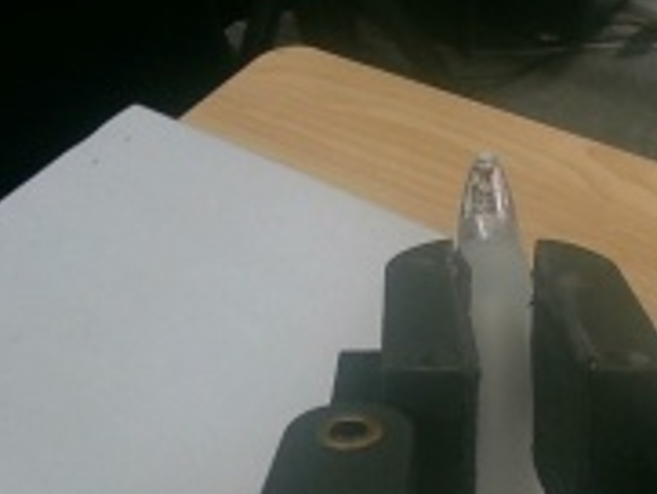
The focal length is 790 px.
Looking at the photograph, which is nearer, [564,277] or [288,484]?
[288,484]

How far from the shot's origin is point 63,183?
1.311 feet

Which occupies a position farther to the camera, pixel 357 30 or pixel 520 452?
pixel 357 30

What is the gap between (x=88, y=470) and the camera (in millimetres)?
283

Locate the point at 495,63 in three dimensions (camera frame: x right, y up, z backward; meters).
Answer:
(0.325, 0.352, -1.527)

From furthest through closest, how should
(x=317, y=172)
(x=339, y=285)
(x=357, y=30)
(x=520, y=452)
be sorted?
1. (x=357, y=30)
2. (x=317, y=172)
3. (x=339, y=285)
4. (x=520, y=452)

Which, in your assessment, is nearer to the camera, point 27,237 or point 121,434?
point 121,434

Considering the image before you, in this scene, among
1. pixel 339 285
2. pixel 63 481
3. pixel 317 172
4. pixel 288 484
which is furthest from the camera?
pixel 317 172

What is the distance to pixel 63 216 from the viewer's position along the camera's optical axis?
1.259 feet

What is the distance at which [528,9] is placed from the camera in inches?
55.92

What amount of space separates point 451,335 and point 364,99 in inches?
14.07

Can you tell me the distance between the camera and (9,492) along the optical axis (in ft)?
0.936

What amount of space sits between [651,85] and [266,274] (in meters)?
1.274

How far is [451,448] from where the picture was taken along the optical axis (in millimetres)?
78

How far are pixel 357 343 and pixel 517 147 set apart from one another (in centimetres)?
14.7

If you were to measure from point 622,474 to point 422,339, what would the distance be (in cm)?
2.5

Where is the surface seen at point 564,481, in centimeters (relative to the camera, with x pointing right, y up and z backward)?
(2.5, -2.5, -8.0)

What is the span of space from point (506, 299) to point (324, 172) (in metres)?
0.298

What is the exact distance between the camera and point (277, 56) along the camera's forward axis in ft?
1.567

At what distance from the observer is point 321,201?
13.85 inches

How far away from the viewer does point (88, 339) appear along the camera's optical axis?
32.7cm

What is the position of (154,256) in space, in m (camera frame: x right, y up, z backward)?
(-0.073, -0.005, -0.351)

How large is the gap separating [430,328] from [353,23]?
142.4cm
